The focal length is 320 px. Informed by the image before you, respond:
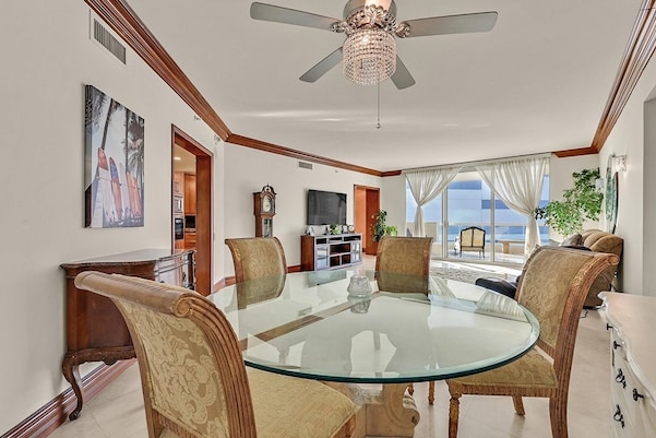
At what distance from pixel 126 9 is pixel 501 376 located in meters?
3.05

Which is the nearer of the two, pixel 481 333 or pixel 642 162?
pixel 481 333

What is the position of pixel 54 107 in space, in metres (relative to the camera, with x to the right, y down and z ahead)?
(-1.46, -0.59, 1.78)

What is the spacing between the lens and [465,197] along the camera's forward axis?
794 centimetres

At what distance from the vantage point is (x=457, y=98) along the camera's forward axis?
361cm

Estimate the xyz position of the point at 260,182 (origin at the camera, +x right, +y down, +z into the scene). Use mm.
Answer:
(-1184, -629, 5738)

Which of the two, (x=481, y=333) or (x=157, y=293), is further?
(x=481, y=333)

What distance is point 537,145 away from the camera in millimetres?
5835

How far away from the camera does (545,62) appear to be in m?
2.79

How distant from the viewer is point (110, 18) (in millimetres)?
2200

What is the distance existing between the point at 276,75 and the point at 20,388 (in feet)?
9.21

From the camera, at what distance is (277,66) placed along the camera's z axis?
114 inches

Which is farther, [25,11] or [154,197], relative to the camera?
[154,197]

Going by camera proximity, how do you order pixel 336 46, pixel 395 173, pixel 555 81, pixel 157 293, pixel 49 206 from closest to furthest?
pixel 157 293, pixel 49 206, pixel 336 46, pixel 555 81, pixel 395 173

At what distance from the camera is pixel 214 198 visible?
4.54 m

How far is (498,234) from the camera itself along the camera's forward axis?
751cm

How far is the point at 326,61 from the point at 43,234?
1.90 metres

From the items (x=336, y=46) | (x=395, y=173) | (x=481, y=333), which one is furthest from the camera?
(x=395, y=173)

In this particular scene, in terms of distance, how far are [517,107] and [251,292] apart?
12.3 feet

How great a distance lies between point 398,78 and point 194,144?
2.55 metres

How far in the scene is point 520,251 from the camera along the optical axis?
741cm

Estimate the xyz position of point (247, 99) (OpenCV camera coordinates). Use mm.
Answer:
(-909, -1342, 3707)

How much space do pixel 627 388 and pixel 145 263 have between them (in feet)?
7.18
